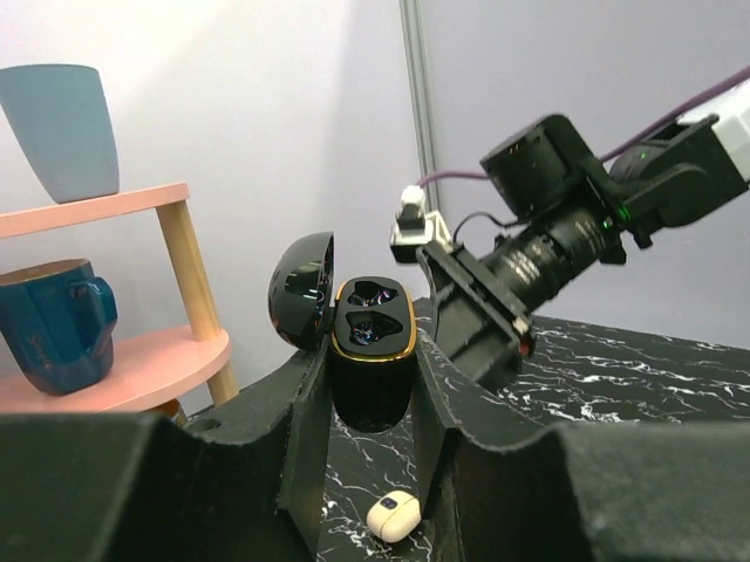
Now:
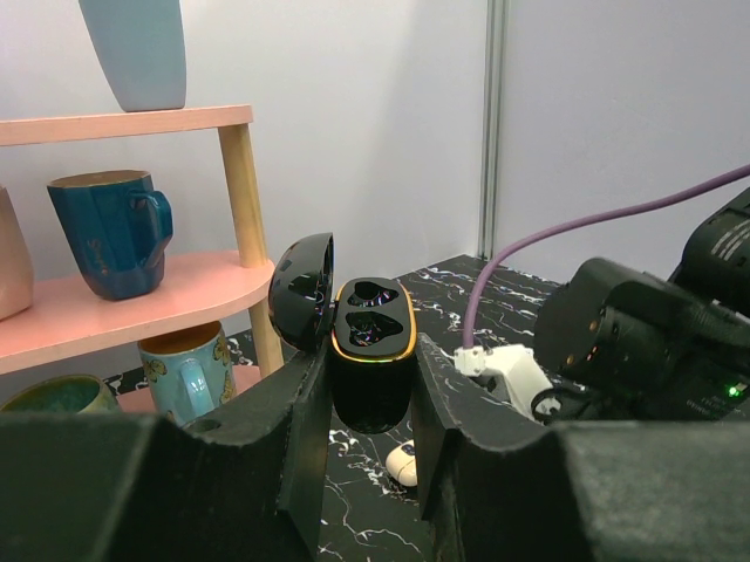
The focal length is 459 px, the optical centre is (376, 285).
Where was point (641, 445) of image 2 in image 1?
on the gripper
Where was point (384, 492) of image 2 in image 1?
[369, 553]
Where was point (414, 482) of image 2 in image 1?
[398, 536]
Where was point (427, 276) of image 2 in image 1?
hidden
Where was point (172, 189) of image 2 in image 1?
[115, 273]
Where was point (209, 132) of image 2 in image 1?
[146, 213]
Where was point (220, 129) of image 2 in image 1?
[158, 208]
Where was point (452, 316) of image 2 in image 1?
hidden
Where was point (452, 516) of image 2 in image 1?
on the gripper
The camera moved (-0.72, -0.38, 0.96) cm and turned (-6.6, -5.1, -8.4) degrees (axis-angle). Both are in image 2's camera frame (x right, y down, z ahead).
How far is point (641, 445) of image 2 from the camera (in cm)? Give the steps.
Match in image 1: it moves with the camera, so can't triangulate
Estimated depth ≈ 3.3 cm
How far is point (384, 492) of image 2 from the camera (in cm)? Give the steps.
Match in image 1: (369, 553)
Lens distortion: small
Corrected for the turn = (369, 553) rotated by (6.6, 5.1, 8.4) degrees = (376, 486)
Disparity in x = 376 − 384 = -8 px, too small to triangulate
Estimated depth ≈ 45.0 cm
